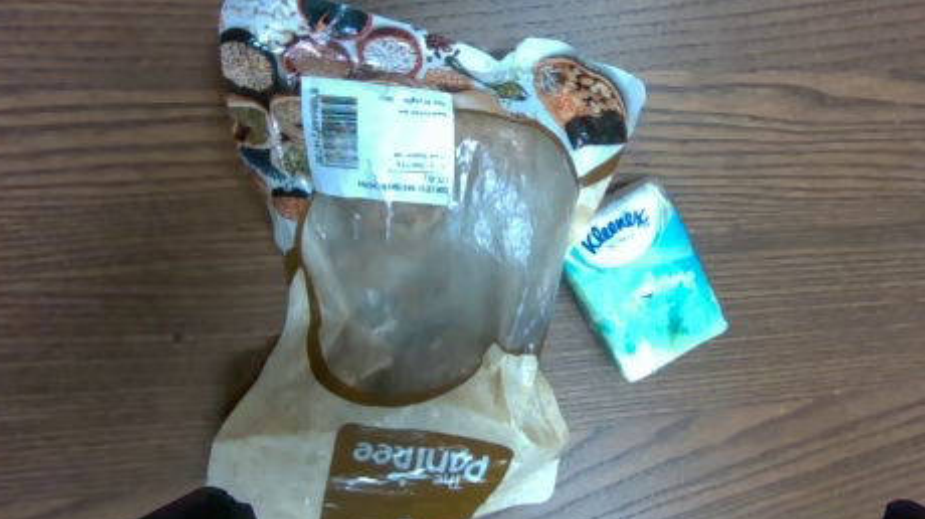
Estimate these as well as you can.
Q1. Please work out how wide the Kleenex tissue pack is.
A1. about 5.3cm

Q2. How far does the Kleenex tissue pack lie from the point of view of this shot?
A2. about 27.3cm

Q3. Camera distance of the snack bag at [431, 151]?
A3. about 22.0cm

